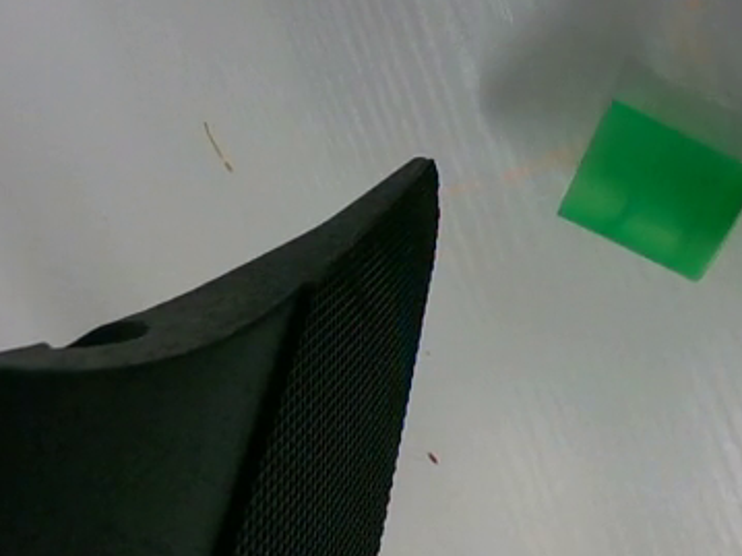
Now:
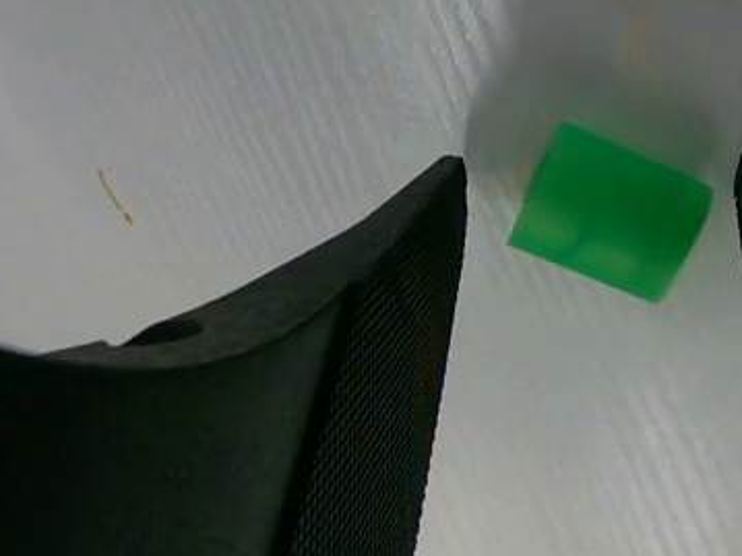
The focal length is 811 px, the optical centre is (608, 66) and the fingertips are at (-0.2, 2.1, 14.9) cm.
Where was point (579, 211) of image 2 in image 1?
[625, 185]
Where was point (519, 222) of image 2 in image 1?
[570, 191]
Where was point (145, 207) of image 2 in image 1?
[243, 157]
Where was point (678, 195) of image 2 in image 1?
[721, 177]
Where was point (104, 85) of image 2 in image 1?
[206, 48]
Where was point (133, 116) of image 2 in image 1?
[231, 76]
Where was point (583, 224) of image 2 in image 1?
[628, 198]
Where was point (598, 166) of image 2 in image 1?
[643, 143]
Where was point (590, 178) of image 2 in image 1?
[635, 155]
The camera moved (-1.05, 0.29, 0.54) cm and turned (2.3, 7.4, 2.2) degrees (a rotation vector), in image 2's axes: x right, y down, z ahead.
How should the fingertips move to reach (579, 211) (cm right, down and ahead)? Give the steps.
Same point in image 1: (625, 185)
Lens distortion: small
With the camera's turn undone = (625, 185) rotated by (-2.3, -7.4, -2.2) degrees = (525, 221)
Disparity in x = 525 - 579 = -54 px
Pixels from centre = 525 - 608 = -83 px
Depth = (focal length · move right - pixels from centre · move ahead) / disparity = (811 · (-1.05) - (-83) · 0.54) / (-54) = (-851.55 - (-44.82)) / (-54) = -806.73 / (-54) = 14.9 cm
Right of the camera = (x - centre x) · depth / focal length = (579 - 608) · 14.9 / 811 = -0.5 cm
Down from the camera = (y - centre y) · depth / focal length = (211 - 66) · 14.9 / 811 = 2.7 cm
From the fingertips = (right, down, depth) - fingertips = (-0.5, 2.7, 14.9) - (-0.2, 2.1, 14.9) = (-0.3, 0.6, 0.0) cm
Between the fingers? yes
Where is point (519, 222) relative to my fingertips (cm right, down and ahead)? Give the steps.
Same point in image 1: (570, 191)
Lens distortion: small
With the camera's turn undone = (570, 191) rotated by (-2.3, -7.4, -2.2) degrees = (469, 230)
Disparity in x = 469 - 519 = -50 px
Pixels from centre = 469 - 608 = -139 px
Depth = (focal length · move right - pixels from centre · move ahead) / disparity = (811 · (-1.05) - (-139) · 0.54) / (-50) = (-851.55 - (-75.06)) / (-50) = -776.49 / (-50) = 15.5 cm
Right of the camera = (x - centre x) · depth / focal length = (519 - 608) · 15.5 / 811 = -1.7 cm
Down from the camera = (y - centre y) · depth / focal length = (222 - 66) · 15.5 / 811 = 3.0 cm
From the fingertips = (right, down, depth) - fingertips = (-1.7, 3.0, 15.5) - (-0.2, 2.1, 14.9) = (-1.5, 0.9, 0.6) cm
Between the fingers? maybe
